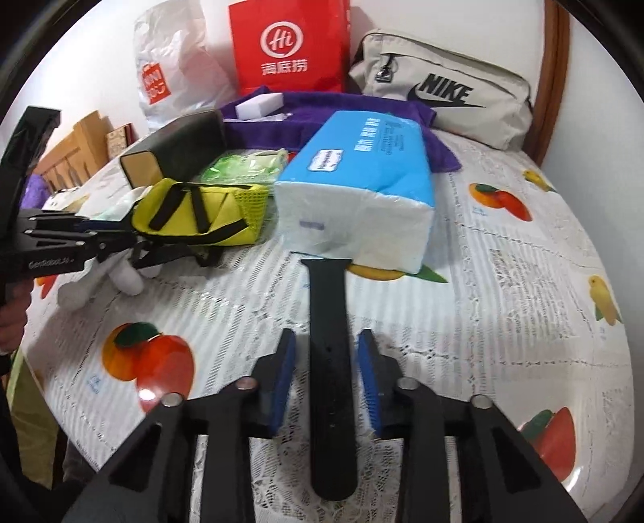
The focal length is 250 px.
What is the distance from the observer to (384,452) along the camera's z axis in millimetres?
87

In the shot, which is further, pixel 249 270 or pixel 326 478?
pixel 249 270

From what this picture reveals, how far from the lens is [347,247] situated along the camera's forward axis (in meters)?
0.15

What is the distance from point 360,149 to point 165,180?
15.8 cm

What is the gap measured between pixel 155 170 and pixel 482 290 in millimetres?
303

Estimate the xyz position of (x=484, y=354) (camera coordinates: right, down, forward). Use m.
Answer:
(0.089, 0.046, 0.115)

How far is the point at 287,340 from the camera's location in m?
0.11

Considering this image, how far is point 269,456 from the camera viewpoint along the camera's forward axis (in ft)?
0.28

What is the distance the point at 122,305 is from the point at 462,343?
226 millimetres

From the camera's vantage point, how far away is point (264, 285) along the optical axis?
14.6 centimetres

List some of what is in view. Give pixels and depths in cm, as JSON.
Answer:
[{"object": "bench", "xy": [502, 281], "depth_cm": 14.6}, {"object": "beige canvas Nike bag", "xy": [442, 96], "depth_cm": 30.4}, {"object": "small white block", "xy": [259, 105], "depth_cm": 32.6}]

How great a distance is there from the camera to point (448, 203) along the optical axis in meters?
0.20

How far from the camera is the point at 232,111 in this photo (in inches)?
13.88

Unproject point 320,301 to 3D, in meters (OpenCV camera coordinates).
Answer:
(-0.004, 0.016, 0.139)

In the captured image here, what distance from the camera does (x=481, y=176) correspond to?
0.24 metres

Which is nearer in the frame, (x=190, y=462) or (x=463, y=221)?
(x=190, y=462)

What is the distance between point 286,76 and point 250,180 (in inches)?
14.44

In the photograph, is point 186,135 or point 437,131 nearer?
point 186,135
